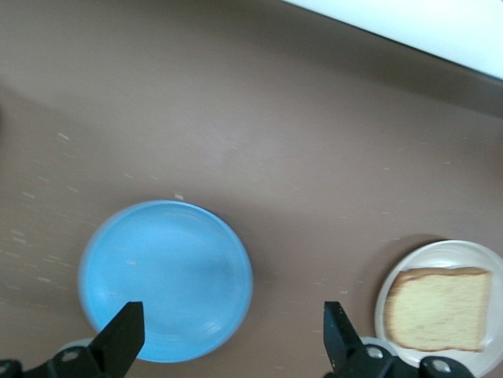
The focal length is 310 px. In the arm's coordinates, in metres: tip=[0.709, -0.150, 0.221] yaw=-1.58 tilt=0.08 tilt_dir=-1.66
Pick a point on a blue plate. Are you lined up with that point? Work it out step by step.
Blue plate: pixel (168, 255)
Where the gripper would land: (231, 228)
Offset right in the image: about -0.080 m
Offset up in the image: about -0.035 m
Image right, in the arm's axes = (cos(yaw), sin(yaw)) = (cos(-1.58), sin(-1.58)) = (-0.009, -1.000)
Image up, in the arm's axes = (-sin(yaw), cos(yaw)) = (1.000, -0.009)
Move = offset right * image right + offset up * image up = -0.080 * (-0.009, -1.000) + (-0.035) * (1.000, -0.009) = (-0.034, 0.080) m
Target = tip + move = (0.709, -0.150) + (-0.034, 0.080) = (0.675, -0.070) m
Distance to move = sqrt((-0.034)^2 + 0.080^2) = 0.087 m
Lined up (within 0.02 m)? 0.087 >= 0.02, so no
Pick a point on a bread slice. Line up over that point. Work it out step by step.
Bread slice: pixel (435, 307)
Where the gripper would land: (231, 228)
Offset right in the image: about 0.268 m
Offset up in the image: about -0.117 m
Image right, in the arm's axes = (cos(yaw), sin(yaw)) = (cos(-1.58), sin(-1.58)) = (-0.009, -1.000)
Image up, in the arm's axes = (-sin(yaw), cos(yaw)) = (1.000, -0.009)
Move = offset right * image right + offset up * image up = 0.268 * (-0.009, -1.000) + (-0.117) * (1.000, -0.009) = (-0.119, -0.267) m
Target = tip + move = (0.709, -0.150) + (-0.119, -0.267) = (0.590, -0.417) m
Distance to move = sqrt((-0.119)^2 + (-0.267)^2) = 0.292 m
Lined up before moving (within 0.02 m)? 0.292 >= 0.02, so no
